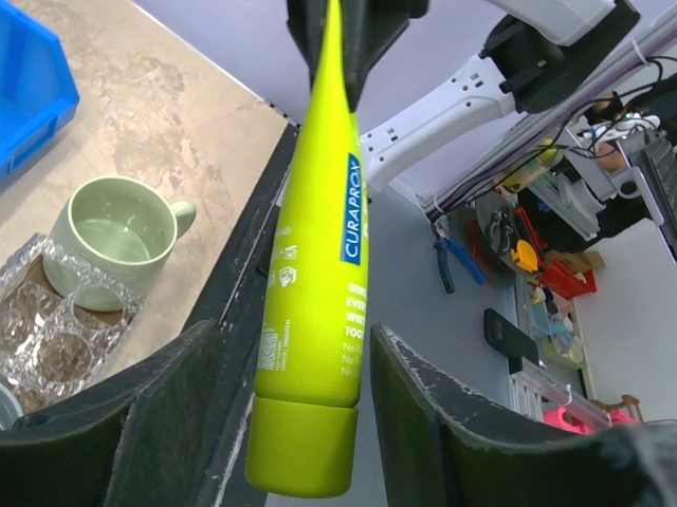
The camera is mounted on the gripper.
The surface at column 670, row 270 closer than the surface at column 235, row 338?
Nope
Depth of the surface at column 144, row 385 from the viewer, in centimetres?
8.8
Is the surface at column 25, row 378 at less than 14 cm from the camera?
Nope
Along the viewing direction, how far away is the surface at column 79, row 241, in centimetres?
34.7
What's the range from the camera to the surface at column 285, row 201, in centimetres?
13.3
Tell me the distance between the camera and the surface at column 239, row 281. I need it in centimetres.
56.9
